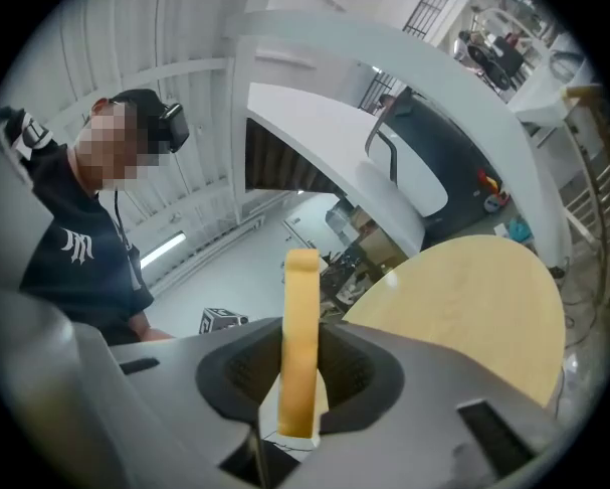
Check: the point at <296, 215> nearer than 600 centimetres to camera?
Yes.
